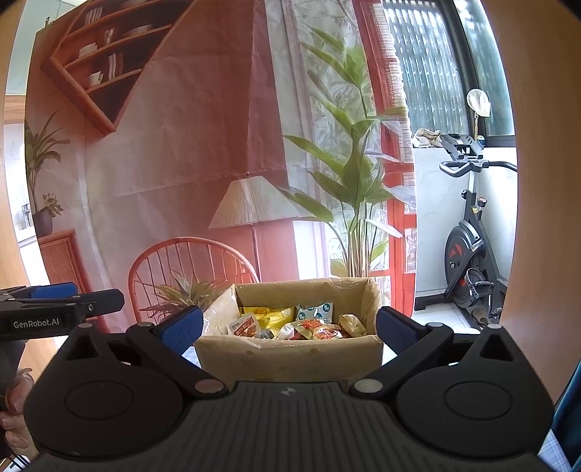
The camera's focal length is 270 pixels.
Prompt: Which object lies further away from the lens, point <229, 74> or the snack packets at pixel <316, 326>?
Response: point <229, 74>

Prompt: Which object lies further away from the lens, the cardboard box at pixel <291, 354> or point <489, 83>?
Response: point <489, 83>

Prompt: Which object lies further away from the lens, point <326, 76> or point <474, 79>?
Response: point <474, 79>

Prompt: Which object lies further away from the lens, point <71, 275> or point <160, 27>?
Response: point <71, 275>

Prompt: How far does point <474, 79> sit from the cardboard box at pixel <291, 354>?
Response: 2095 mm

Prompt: Distance of point <265, 131> from camera < 280 mm? Return a boolean.
Response: false

Prompt: Point <489, 83> from the snack packets at pixel <316, 326>, distance?
Response: 1924 mm

